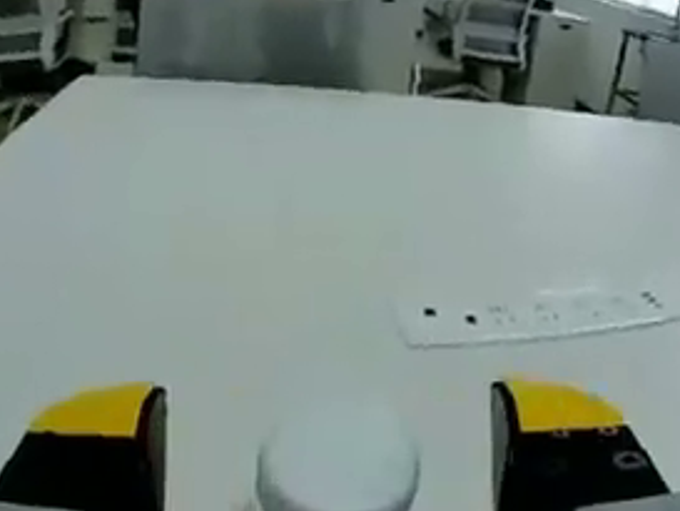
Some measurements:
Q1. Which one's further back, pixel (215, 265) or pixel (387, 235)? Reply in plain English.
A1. Pixel (387, 235) is further.

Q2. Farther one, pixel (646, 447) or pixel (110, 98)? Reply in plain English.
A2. That's pixel (110, 98).

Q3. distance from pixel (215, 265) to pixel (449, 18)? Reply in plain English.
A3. Just about 299.2 cm.

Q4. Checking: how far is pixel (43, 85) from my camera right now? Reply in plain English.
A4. Pixel (43, 85) sits about 225.4 cm away.

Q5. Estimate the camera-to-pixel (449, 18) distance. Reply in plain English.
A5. 293.6 cm, roughly.

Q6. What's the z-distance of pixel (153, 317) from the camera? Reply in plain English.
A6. That's 36.7 cm.

